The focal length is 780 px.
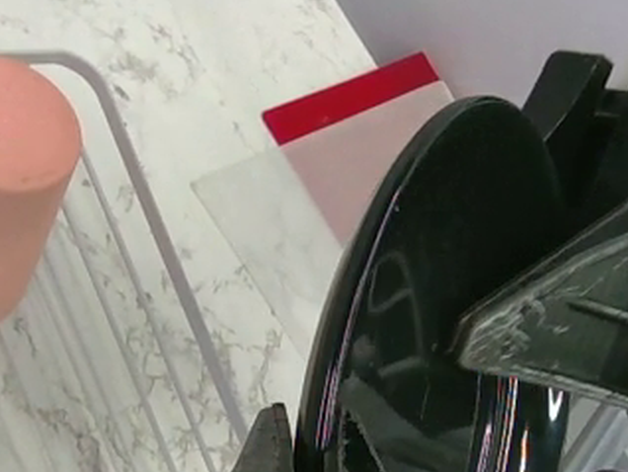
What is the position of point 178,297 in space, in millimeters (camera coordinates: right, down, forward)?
(-87, 40, 499)

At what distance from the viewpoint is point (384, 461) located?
17.9 centimetres

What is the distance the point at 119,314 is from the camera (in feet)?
1.54

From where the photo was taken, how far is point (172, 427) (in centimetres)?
45.9

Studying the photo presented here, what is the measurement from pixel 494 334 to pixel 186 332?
328 mm

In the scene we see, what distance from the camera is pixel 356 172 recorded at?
25.72 inches

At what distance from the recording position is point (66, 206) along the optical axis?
18.74 inches

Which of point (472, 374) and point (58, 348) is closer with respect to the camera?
point (472, 374)

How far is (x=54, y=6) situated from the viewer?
538 millimetres

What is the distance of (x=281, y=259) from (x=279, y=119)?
0.12 metres

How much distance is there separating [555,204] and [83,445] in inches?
12.12

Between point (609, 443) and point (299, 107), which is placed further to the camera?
point (609, 443)

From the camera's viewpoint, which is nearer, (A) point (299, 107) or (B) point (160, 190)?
(B) point (160, 190)

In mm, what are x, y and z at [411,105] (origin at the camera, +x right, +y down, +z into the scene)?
(91, -119, 736)

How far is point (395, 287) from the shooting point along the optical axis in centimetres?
17.1

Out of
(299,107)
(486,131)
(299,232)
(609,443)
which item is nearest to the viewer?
(486,131)

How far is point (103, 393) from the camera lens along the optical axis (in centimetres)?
44.0

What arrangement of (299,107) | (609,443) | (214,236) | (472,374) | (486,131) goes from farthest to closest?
(609,443) → (299,107) → (214,236) → (472,374) → (486,131)

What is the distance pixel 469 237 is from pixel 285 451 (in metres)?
0.09

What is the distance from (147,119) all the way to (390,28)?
0.34 meters

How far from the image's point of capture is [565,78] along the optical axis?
0.26 metres

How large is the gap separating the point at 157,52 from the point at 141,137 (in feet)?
0.25

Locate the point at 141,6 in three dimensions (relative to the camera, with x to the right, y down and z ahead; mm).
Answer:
(-126, -165, 587)
